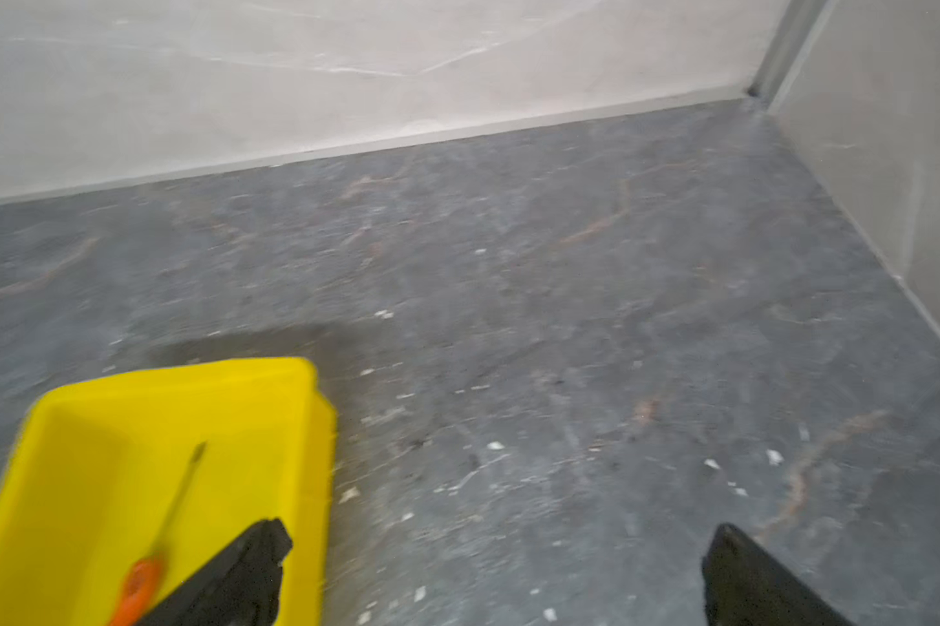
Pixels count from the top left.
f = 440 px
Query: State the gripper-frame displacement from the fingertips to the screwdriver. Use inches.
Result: 9.2 inches to the left, 7.8 inches down and 4.6 inches forward to get there.
